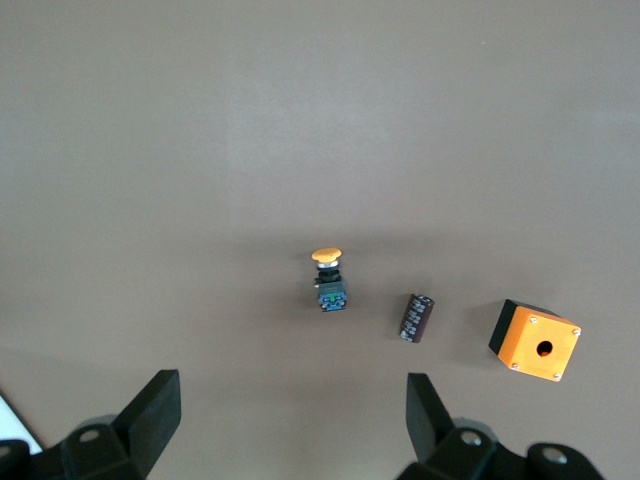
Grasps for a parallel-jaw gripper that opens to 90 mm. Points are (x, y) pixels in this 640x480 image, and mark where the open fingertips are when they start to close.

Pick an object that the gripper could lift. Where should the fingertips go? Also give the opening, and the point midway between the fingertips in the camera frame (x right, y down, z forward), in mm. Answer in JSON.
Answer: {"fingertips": [[398, 310], [430, 320]], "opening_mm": 47, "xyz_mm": [128, 103, 537]}

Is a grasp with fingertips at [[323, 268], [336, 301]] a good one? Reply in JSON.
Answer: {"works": false, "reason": "too_narrow"}

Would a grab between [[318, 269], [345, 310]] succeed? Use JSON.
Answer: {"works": false, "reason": "finger_hits_object"}

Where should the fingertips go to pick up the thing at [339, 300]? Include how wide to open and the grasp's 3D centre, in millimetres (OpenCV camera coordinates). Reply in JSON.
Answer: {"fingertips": [[299, 280], [358, 273]], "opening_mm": 82, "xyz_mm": [9, 48, 527]}

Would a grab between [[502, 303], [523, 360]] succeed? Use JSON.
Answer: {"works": false, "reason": "finger_hits_object"}

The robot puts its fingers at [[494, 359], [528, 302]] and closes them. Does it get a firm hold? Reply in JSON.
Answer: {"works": true}

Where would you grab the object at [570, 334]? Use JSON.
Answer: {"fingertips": [[497, 360], [529, 302]]}

